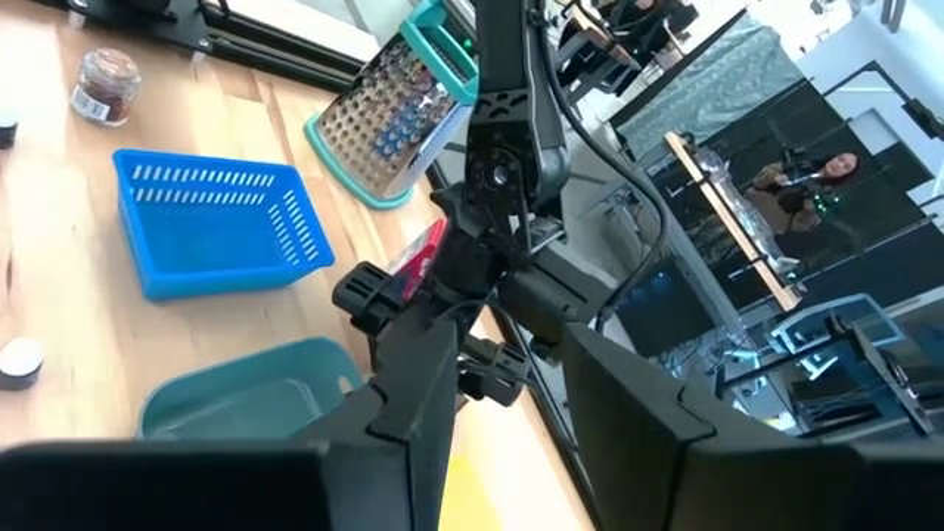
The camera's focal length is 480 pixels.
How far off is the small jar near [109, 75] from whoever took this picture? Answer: 38 centimetres or so.
